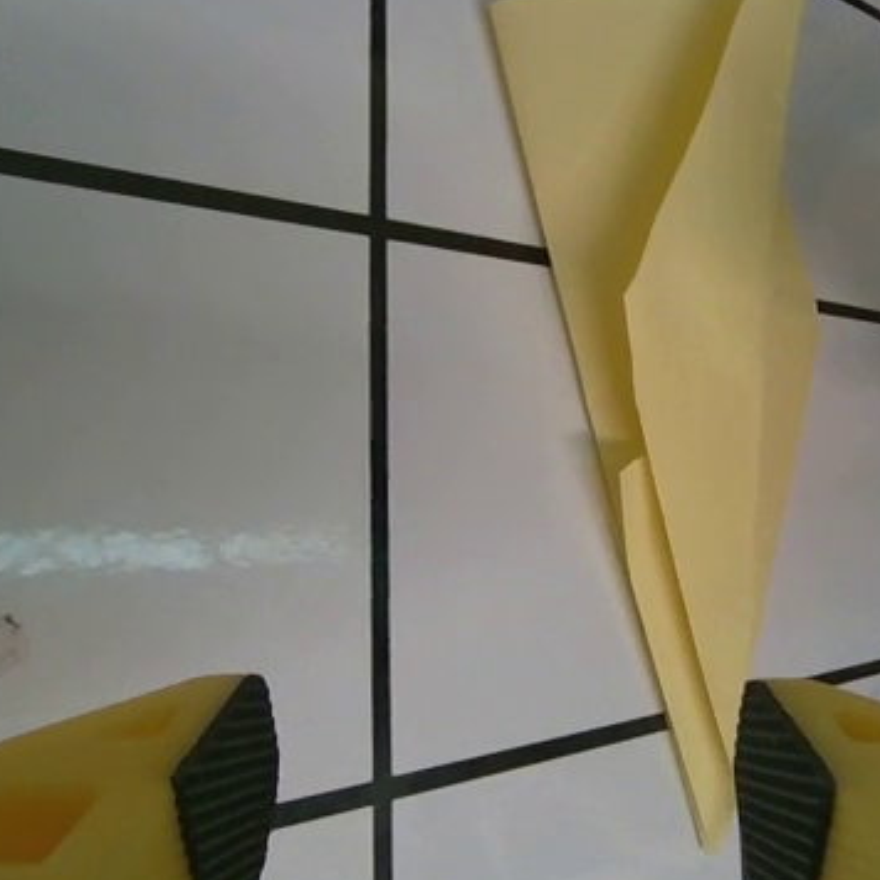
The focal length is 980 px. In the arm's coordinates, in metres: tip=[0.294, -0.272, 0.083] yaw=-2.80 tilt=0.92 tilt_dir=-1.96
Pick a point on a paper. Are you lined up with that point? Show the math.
Paper: at (648, 82)
Going straight down, the gripper lands at: (183, 651)
Error right in the picture ≈ 0.104 m
Error up in the picture ≈ 0.122 m
Picture right, in the arm's axes = (cos(yaw), sin(yaw)) = (cos(-2.80), sin(-2.80)) = (-0.942, -0.335)
Picture up, in the arm's axes = (-sin(yaw), cos(yaw)) = (0.335, -0.942)
Move = error right * picture right + error up * picture up = 0.104 * (-0.942, -0.335) + 0.122 * (0.335, -0.942) = (-0.057, -0.150) m
Target = tip + move = (0.294, -0.272) + (-0.057, -0.150) = (0.237, -0.422) m
Distance to move = sqrt((-0.057)^2 + (-0.150)^2) = 0.160 m
Lined up (within 0.02 m)? 0.160 >= 0.02, so no
